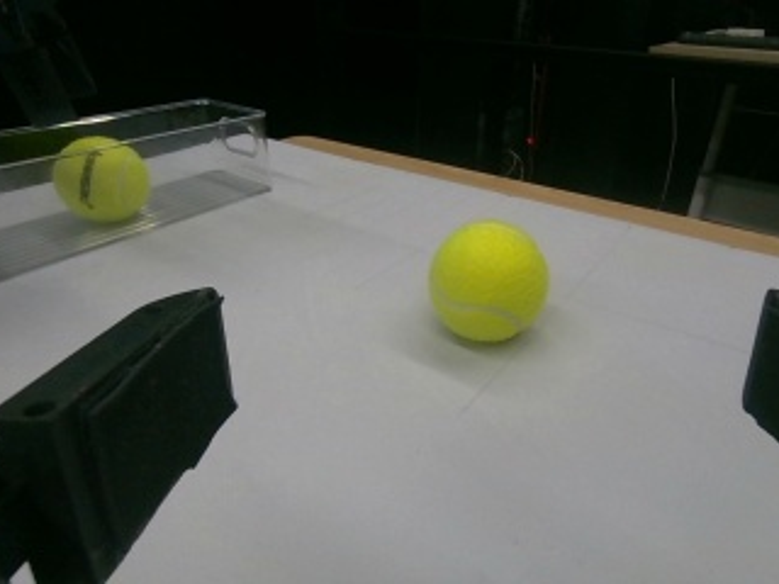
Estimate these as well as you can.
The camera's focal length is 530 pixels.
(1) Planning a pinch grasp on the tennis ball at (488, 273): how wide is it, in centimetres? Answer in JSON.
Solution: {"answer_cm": 6.1}
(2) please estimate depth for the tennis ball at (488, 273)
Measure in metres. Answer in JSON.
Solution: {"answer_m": 0.264}
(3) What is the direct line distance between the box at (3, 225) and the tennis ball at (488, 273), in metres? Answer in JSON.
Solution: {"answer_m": 0.319}
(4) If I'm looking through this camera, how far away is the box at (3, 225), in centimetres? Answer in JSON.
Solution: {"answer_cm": 34.1}
